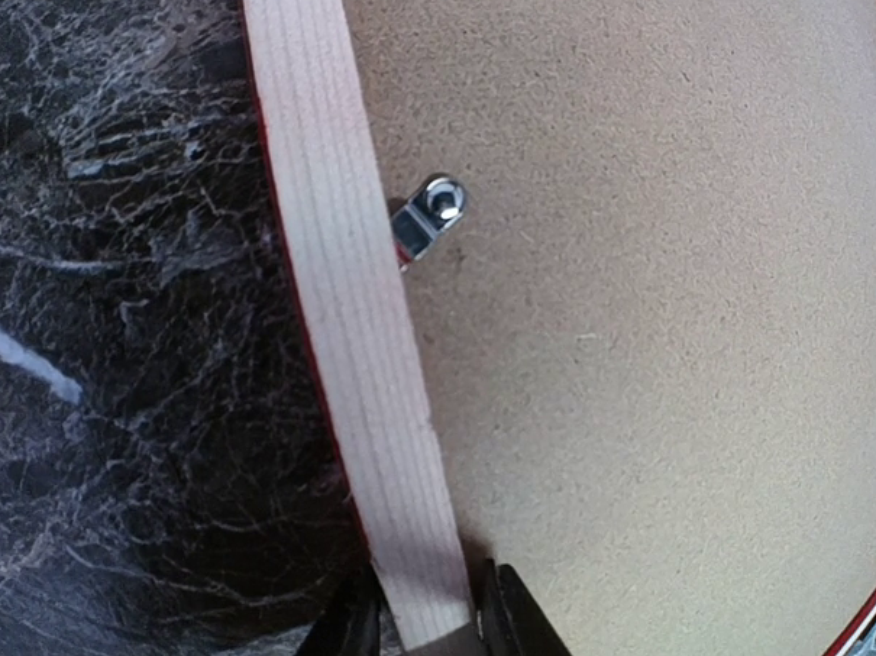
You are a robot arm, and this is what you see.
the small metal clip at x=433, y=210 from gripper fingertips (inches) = 2.9
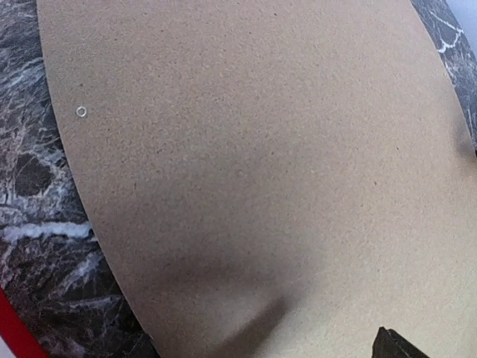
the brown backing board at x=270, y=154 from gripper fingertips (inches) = 3.2
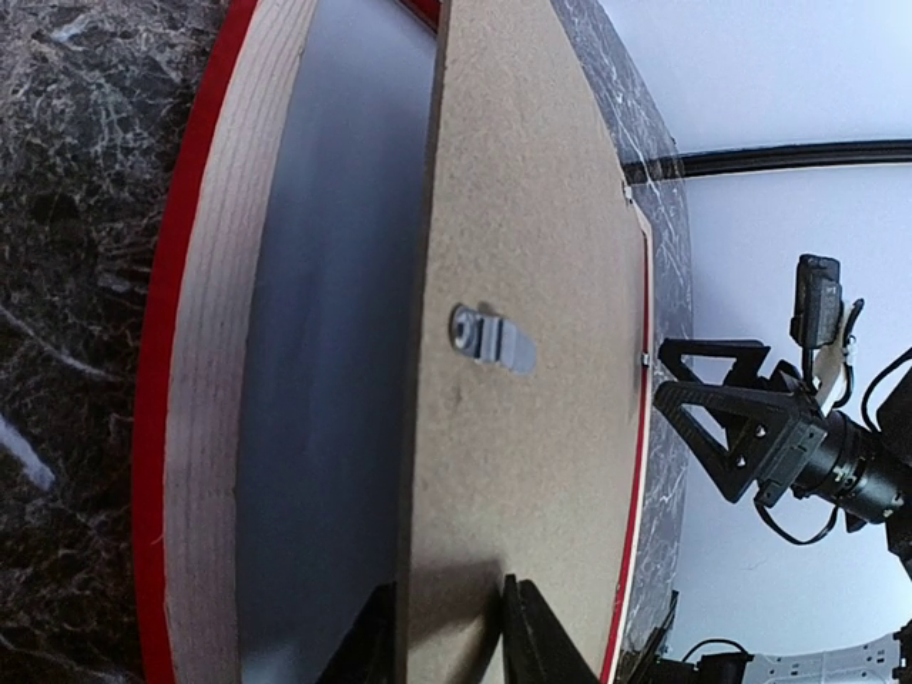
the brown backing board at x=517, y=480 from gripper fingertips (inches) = 1.2
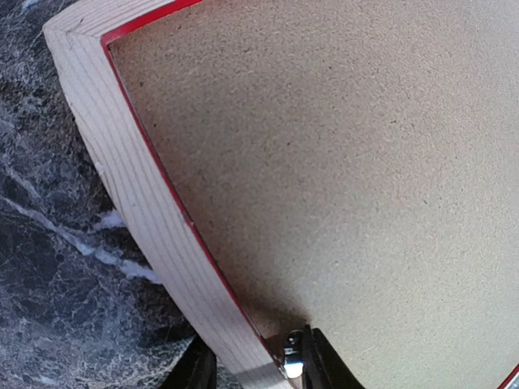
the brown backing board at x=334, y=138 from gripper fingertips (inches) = 3.0
